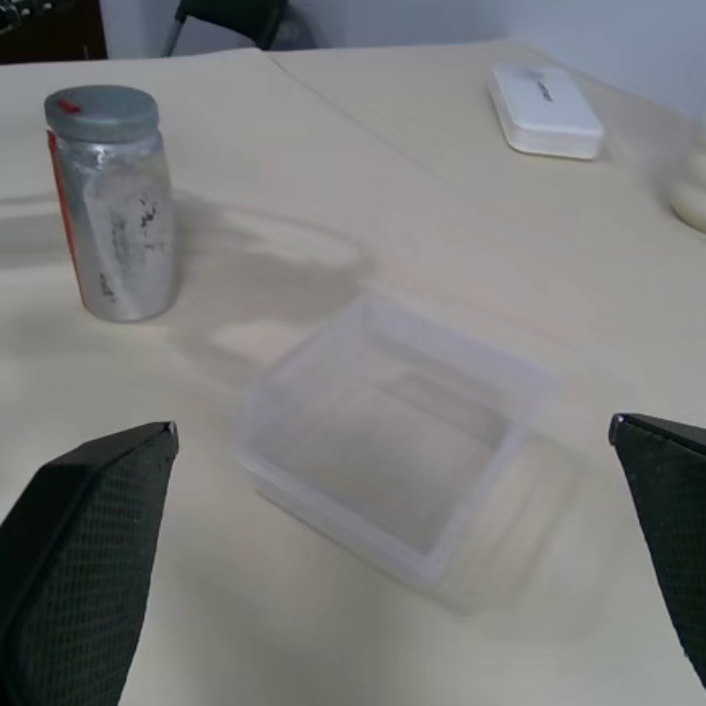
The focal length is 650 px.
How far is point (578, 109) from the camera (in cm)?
63.3
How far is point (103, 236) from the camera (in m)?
0.315
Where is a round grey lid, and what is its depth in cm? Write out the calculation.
Location: (96, 114)
Edges: (46, 114), (158, 114)
Size in pixels = 158 - 46 = 112 px
Actual size ≈ 4.9 cm
Depth = focal length × actual size / size in pixels = 650 × 4.9 / 112 = 28.4 cm
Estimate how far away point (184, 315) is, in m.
0.361
